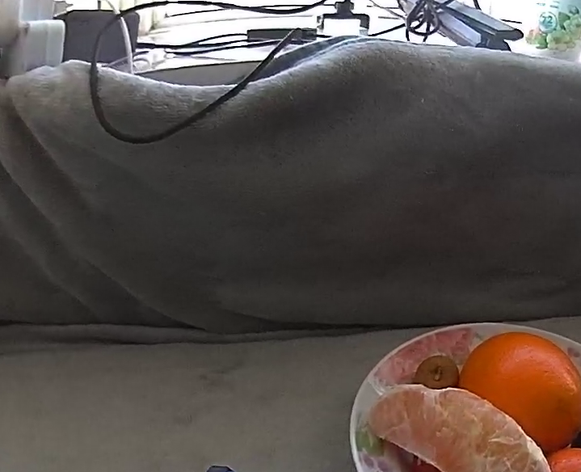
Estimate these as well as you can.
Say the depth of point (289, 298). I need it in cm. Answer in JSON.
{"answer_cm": 34.2}
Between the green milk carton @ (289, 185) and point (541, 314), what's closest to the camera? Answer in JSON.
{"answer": null}
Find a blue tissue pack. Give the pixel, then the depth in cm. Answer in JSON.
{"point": null, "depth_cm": null}
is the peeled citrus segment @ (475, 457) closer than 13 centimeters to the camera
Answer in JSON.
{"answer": false}
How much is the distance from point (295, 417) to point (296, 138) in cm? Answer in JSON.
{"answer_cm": 16.0}
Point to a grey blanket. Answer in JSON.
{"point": [94, 448]}
